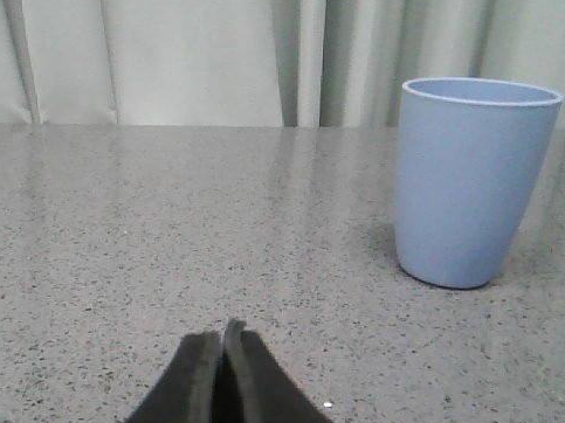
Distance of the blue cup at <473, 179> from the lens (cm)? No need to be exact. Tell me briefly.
The blue cup at <473, 179> has a depth from the camera of 29 centimetres.

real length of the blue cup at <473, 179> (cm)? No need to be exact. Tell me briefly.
The true length of the blue cup at <473, 179>, not its pixel size, is 12 centimetres.

